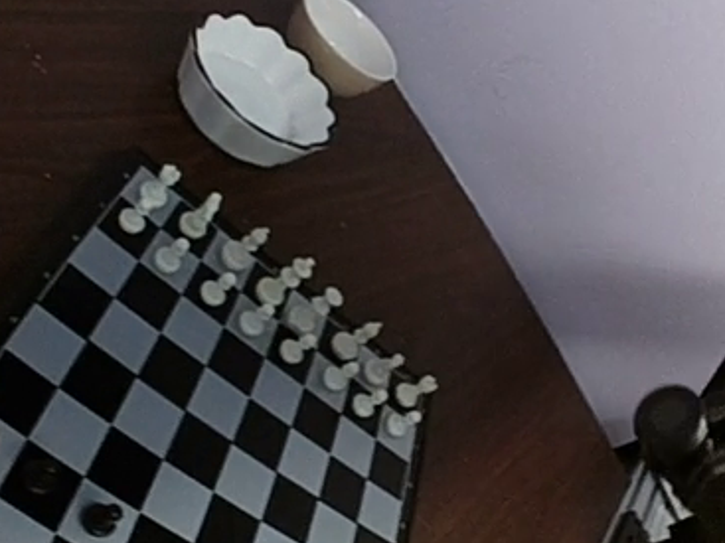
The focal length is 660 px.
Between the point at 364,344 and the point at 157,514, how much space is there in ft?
0.68

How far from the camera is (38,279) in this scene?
1.016 feet

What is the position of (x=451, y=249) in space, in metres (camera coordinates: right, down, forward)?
(0.089, -0.022, 0.662)

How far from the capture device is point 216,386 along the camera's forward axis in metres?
0.36

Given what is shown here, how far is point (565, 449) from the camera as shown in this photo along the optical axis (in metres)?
0.63

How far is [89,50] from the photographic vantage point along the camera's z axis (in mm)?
437

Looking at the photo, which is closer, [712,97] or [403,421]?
[403,421]

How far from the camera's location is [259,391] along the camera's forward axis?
0.38 metres

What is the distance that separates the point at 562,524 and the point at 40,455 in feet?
1.53

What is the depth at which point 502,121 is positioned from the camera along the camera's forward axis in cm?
77.9

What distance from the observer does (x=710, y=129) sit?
647mm

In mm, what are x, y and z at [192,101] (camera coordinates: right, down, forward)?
(-124, -124, 465)

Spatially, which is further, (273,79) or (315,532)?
(273,79)

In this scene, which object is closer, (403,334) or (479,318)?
(403,334)

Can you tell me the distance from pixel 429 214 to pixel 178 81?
0.29m

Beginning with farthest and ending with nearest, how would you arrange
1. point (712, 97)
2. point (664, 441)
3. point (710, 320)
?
1. point (710, 320)
2. point (712, 97)
3. point (664, 441)

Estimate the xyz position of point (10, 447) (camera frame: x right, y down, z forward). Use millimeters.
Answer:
(-154, 78, 258)

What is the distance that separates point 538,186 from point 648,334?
21.8cm

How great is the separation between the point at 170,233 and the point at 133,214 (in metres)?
0.03

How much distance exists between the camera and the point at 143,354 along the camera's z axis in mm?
334

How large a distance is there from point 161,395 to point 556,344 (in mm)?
518

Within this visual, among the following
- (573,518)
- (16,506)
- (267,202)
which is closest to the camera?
(16,506)

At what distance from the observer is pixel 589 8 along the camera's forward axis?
693 mm
